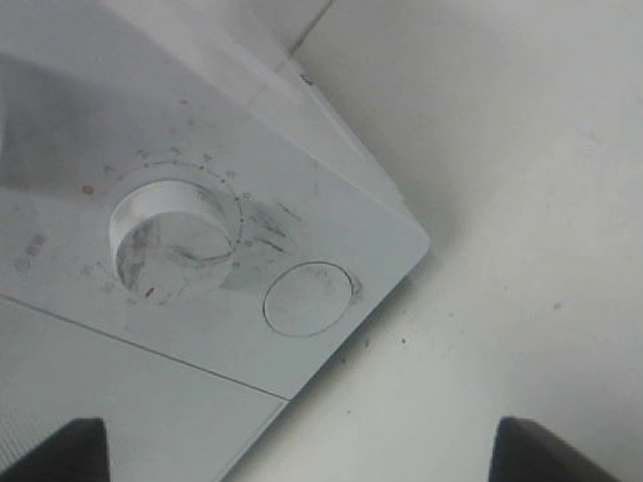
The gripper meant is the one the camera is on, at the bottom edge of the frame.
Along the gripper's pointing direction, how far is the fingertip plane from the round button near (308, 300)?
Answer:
13.3 centimetres.
